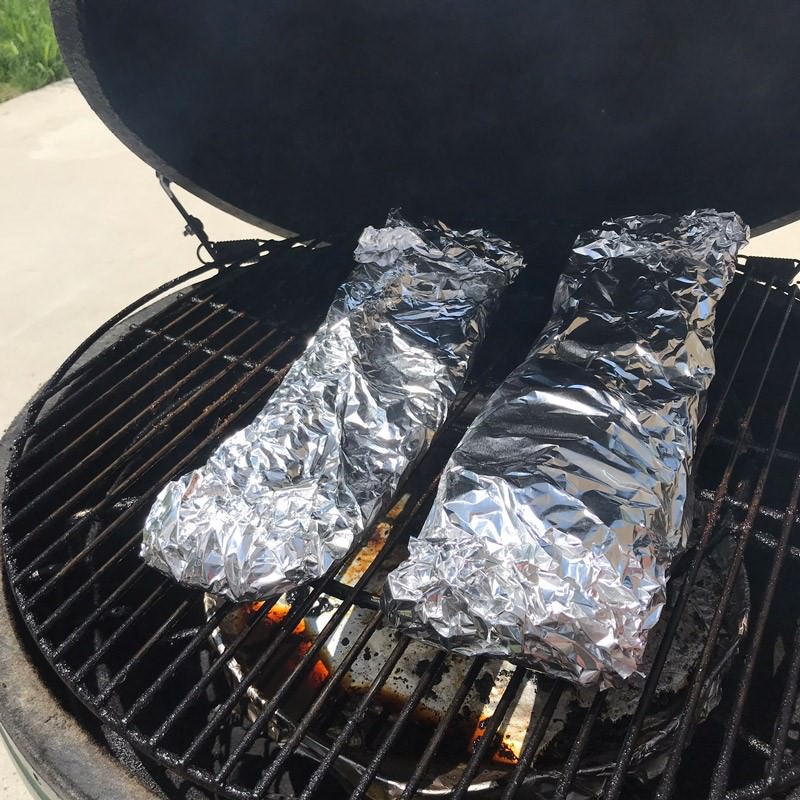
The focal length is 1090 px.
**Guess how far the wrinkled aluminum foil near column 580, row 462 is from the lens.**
Its depth is about 65.7 centimetres.

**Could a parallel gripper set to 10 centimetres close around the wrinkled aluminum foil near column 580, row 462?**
no

